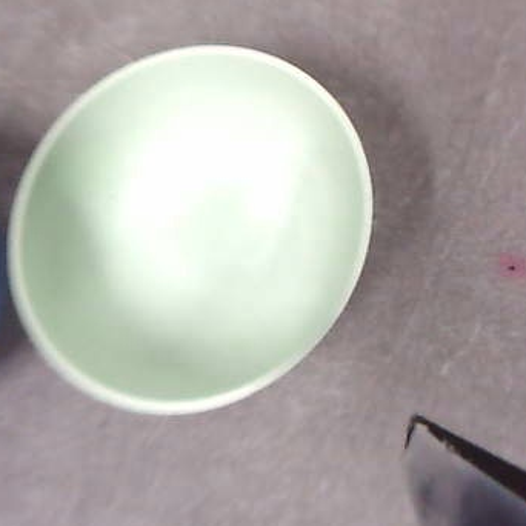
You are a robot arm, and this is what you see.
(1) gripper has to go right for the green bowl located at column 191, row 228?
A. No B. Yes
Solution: B.
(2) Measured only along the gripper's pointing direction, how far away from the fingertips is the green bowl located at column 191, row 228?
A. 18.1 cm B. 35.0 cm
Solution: A.
